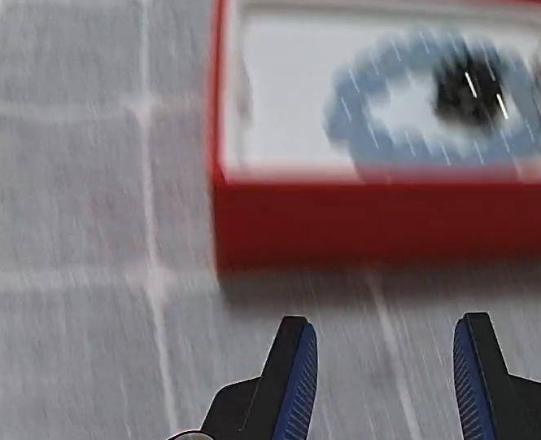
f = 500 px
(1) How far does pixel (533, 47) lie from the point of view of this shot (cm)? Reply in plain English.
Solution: Seen from the camera, pixel (533, 47) lies at a depth of 18.4 cm.
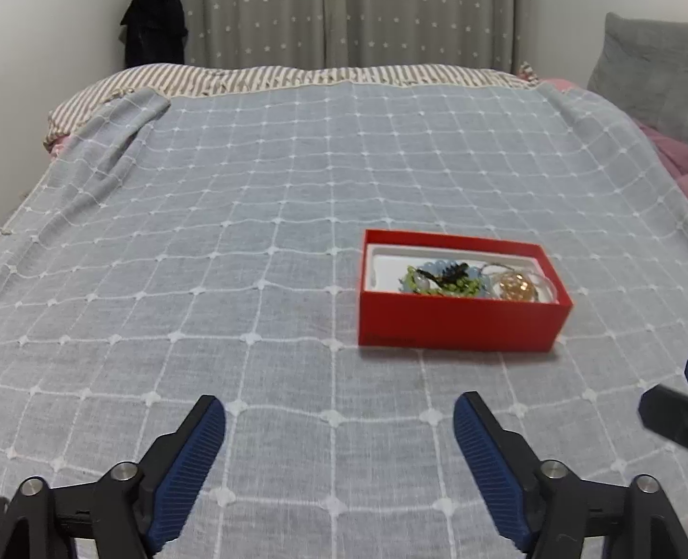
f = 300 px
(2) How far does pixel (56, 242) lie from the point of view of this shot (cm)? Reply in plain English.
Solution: Seen from the camera, pixel (56, 242) lies at a depth of 43.7 cm.
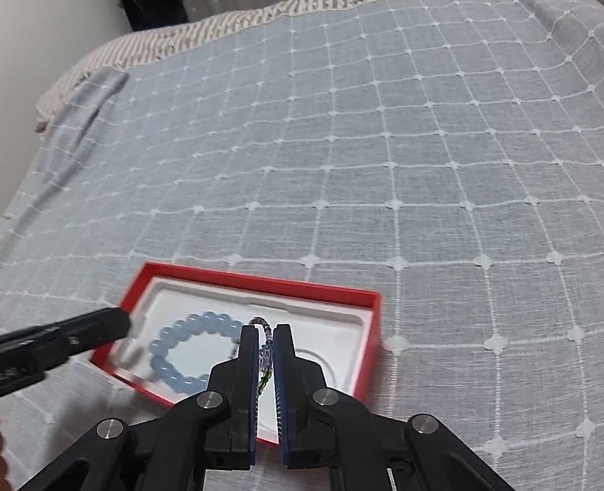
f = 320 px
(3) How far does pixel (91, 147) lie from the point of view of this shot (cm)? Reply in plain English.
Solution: Seen from the camera, pixel (91, 147) lies at a depth of 60.9 cm.
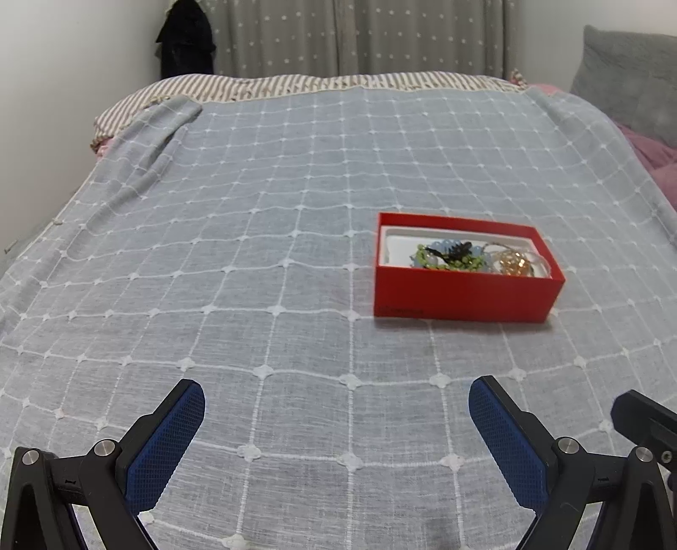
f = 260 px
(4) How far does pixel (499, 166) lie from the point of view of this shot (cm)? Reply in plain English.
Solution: Seen from the camera, pixel (499, 166) lies at a depth of 55.9 cm.
